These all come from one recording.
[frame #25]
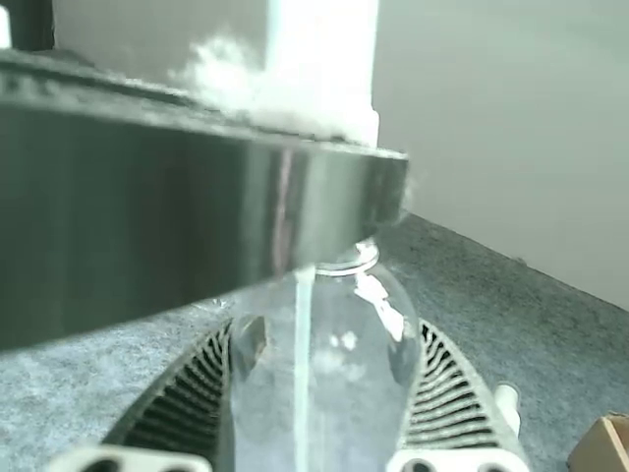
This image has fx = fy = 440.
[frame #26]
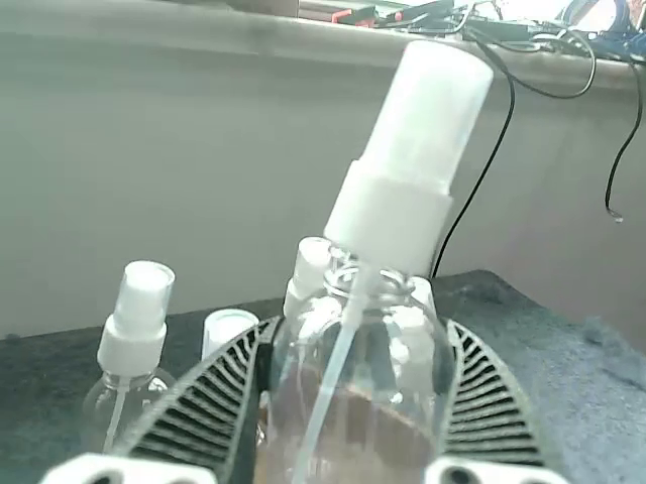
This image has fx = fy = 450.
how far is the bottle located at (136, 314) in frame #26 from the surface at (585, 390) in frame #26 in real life approximately 34.6 cm
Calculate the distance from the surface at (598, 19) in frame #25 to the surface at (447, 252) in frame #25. approximately 22.6 cm
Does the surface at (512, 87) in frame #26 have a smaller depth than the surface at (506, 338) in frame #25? no
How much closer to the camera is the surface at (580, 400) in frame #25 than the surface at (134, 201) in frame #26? 8.2 cm
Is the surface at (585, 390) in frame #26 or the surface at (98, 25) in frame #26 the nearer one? the surface at (98, 25) in frame #26
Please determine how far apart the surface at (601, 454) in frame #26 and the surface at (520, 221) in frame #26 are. approximately 34.0 cm
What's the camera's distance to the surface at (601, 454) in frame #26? approximately 29.8 cm
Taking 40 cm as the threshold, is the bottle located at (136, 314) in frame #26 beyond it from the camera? no
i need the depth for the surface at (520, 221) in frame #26 approximately 58.8 cm
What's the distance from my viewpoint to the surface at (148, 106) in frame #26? approximately 36.7 cm
